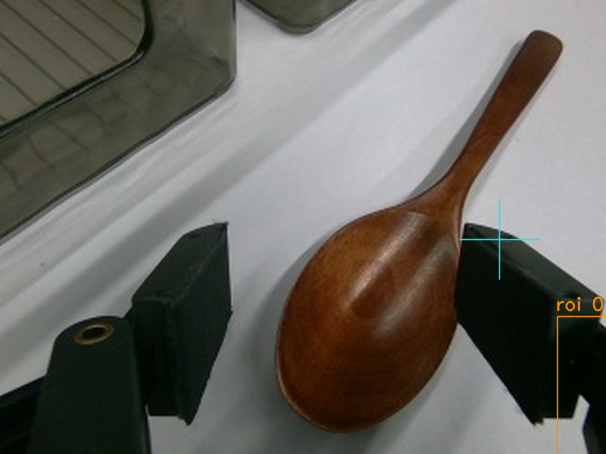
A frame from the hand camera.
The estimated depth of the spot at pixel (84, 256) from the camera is 117 millimetres.
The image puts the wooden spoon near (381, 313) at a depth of 92 millimetres.
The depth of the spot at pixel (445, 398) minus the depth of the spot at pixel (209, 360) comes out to 26 millimetres.
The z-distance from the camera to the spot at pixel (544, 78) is 165 millimetres.
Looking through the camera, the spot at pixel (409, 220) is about 103 millimetres away.
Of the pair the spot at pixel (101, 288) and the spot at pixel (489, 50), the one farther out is the spot at pixel (489, 50).
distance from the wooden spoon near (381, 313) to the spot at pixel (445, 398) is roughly 38 millimetres
